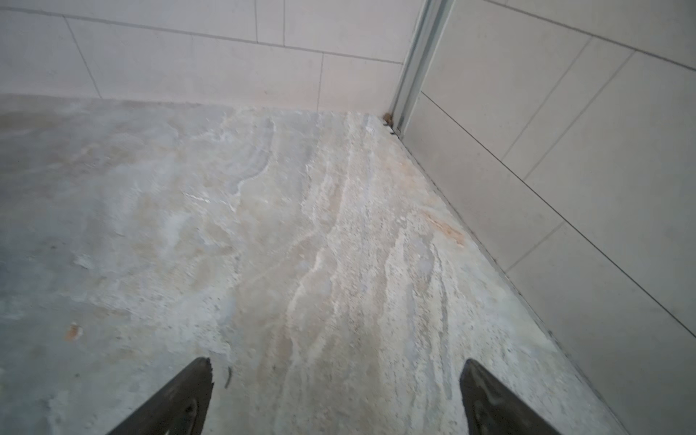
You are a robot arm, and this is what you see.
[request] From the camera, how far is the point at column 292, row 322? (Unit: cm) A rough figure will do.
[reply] 18 centimetres
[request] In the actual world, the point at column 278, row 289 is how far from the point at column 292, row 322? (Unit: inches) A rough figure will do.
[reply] 1 inch
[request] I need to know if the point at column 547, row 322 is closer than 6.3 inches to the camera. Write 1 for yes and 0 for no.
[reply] 0
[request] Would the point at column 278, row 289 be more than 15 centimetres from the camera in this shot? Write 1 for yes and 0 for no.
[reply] 1
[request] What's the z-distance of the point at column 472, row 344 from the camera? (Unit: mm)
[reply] 190 millimetres
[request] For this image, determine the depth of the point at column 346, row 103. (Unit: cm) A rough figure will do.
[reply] 44 centimetres
